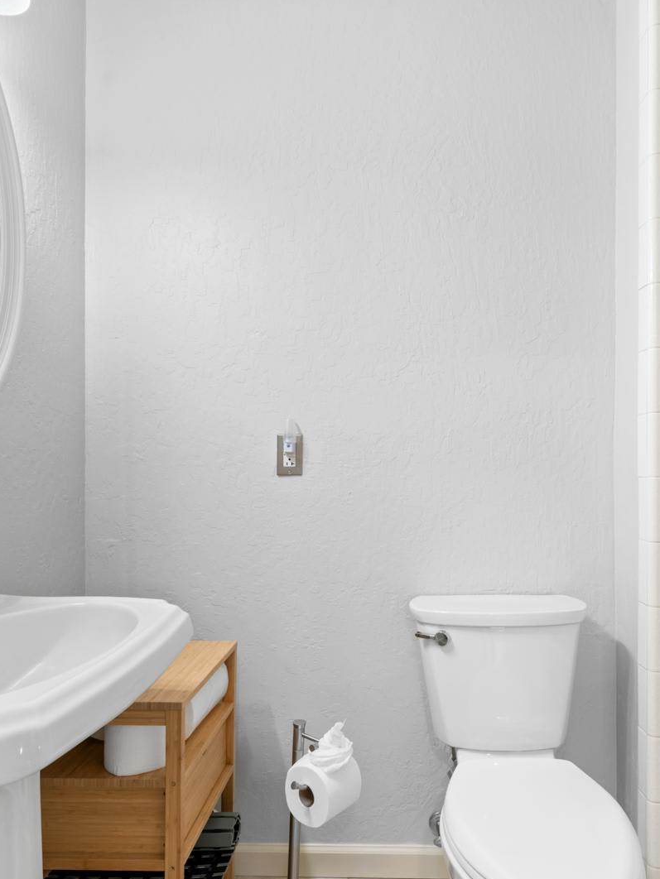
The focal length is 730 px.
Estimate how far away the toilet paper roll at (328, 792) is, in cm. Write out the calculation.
Edges: (285, 791), (361, 791)
Real size ≈ 14.5 cm
Size in the image = 361 − 285 = 76 px
Depth = focal length × real size ÷ size in the image = 730 × 14.5 ÷ 76 = 139.3 cm
